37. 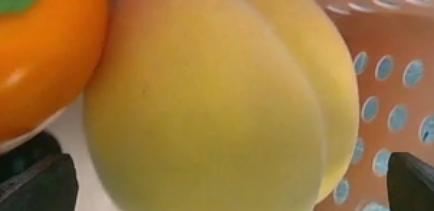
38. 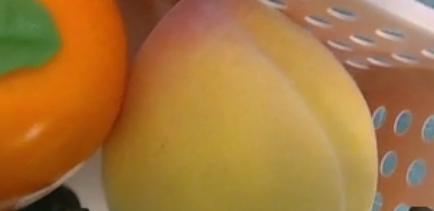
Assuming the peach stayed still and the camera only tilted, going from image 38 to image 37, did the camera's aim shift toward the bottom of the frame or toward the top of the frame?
toward the bottom of the frame

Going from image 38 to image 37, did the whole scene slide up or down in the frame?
up

